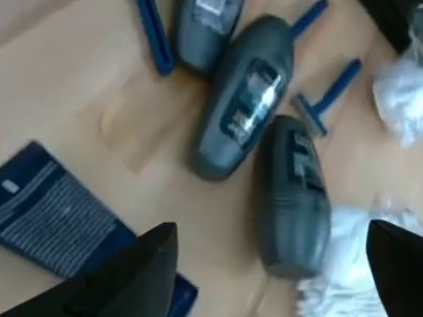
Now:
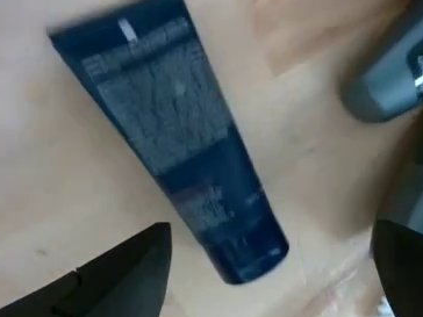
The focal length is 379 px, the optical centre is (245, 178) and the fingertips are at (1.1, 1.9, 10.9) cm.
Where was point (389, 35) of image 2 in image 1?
[203, 117]
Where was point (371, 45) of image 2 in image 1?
[195, 128]
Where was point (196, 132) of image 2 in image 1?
[91, 236]
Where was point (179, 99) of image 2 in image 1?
[68, 217]
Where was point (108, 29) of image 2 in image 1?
out of view
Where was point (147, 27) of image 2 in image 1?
[27, 178]
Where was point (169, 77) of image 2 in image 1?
[55, 205]
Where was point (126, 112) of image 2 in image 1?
[29, 242]
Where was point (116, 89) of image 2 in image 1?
[16, 229]
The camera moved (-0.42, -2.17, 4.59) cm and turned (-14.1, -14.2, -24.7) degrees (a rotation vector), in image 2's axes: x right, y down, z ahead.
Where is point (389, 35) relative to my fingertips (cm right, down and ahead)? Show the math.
Same point in image 1: (203, 117)
Lens distortion: small
Corrected for the turn = (203, 117) rotated by (14.1, 14.2, 24.7) degrees = (349, 24)
Parallax in x = 349 - 389 = -40 px
Pixels from centre = 349 - 245 = 104 px
Depth = (focal length · move right - pixels from centre · move ahead) / parallax = (379 · (-0.42) - 104 · 4.59) / (-40) = (-159.18 - 477.36) / (-40) = -636.54 / (-40) = 15.9 cm
Right of the camera = (x - centre x) · depth / focal length = (389 - 245) · 15.9 / 379 = 6.0 cm
Down from the camera = (y - centre y) · depth / focal length = (35 - 178) · 15.9 / 379 = -6.0 cm
Offset = (right, down, depth) - fingertips = (6.0, -6.0, 15.9) - (1.1, 1.9, 10.9) = (4.9, -7.9, 5.0) cm
If I closed now, would that point be between the fingertips? no
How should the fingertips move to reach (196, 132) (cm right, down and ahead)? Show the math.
Same point in image 1: (91, 236)
Lens distortion: small
Corrected for the turn = (91, 236) rotated by (14.1, 14.2, 24.7) degrees = (199, 97)
Parallax in y = 97 - 132 = -35 px
Pixels from centre = 97 - 178 = -81 px
Depth = (focal length · move down - pixels from centre · move ahead) / parallax = (379 · (-2.17) - (-81) · 4.59) / (-35) = (-822.43 - (-371.79)) / (-35) = -450.64 / (-35) = 12.9 cm
Right of the camera = (x - centre x) · depth / focal length = (196 - 245) · 12.9 / 379 = -1.7 cm
Down from the camera = (y - centre y) · depth / focal length = (132 - 178) · 12.9 / 379 = -1.6 cm
Offset = (right, down, depth) - fingertips = (-1.7, -1.6, 12.9) - (1.1, 1.9, 10.9) = (-2.8, -3.5, 2.0) cm
If I closed now, would that point be between the fingertips? no
